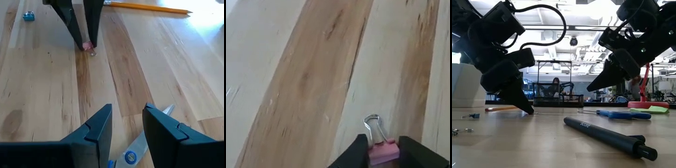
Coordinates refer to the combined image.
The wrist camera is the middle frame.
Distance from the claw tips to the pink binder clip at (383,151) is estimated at 0.4 cm.
